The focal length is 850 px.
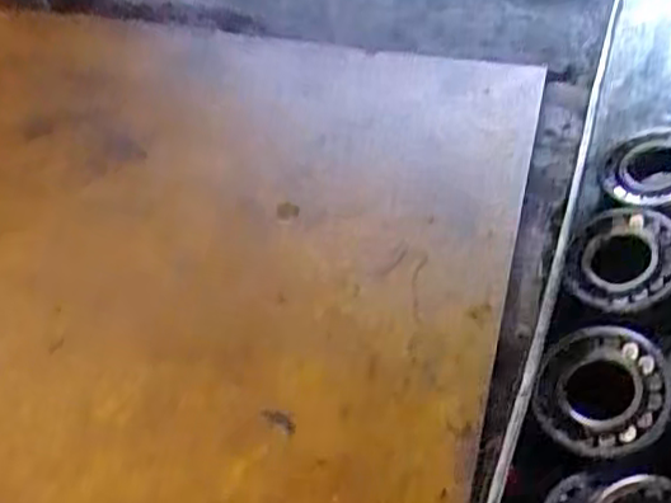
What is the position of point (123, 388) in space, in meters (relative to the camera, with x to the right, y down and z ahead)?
(-0.230, 0.149, 0.930)

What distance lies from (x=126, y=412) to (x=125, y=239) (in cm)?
34.3

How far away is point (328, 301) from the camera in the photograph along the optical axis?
101.6cm

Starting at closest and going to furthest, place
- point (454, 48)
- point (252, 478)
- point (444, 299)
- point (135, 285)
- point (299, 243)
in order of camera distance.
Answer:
1. point (252, 478)
2. point (444, 299)
3. point (299, 243)
4. point (135, 285)
5. point (454, 48)

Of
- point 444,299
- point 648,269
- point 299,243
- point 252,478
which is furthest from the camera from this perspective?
point 299,243

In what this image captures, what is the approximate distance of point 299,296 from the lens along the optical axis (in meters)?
1.039

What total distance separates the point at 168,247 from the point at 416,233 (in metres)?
0.336

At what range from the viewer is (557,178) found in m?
1.063

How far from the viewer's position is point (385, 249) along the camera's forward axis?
3.401 feet

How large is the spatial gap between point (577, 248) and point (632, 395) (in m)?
0.180

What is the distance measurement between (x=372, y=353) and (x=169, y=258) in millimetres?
350

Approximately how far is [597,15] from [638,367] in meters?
0.988

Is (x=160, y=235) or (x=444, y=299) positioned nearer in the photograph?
(x=444, y=299)

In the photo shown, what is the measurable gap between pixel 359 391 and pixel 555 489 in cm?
26.4

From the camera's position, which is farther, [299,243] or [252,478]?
[299,243]

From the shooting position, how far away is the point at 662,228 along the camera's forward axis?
778 millimetres

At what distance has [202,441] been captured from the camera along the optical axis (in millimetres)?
864

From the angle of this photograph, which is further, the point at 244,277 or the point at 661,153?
the point at 244,277

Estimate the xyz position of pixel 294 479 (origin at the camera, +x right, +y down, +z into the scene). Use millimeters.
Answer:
(-41, 226, 840)

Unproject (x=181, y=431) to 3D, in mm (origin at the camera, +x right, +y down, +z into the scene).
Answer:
(-158, 185, 874)

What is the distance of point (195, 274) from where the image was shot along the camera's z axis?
3.582 ft

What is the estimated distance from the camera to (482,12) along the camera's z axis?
4.205 feet

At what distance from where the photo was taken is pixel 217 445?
86.0 centimetres
